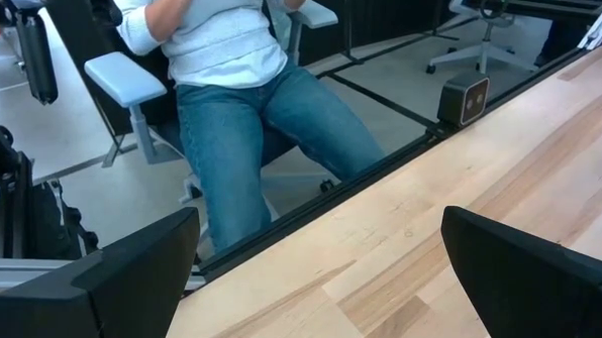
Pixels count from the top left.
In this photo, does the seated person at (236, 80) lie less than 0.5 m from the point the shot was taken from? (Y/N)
N.

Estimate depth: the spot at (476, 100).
34.8 cm.

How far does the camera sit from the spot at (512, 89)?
42.3 cm.

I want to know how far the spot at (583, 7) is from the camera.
55.0 cm.

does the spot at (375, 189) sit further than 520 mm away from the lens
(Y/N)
N.

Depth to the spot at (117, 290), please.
6.5 cm.

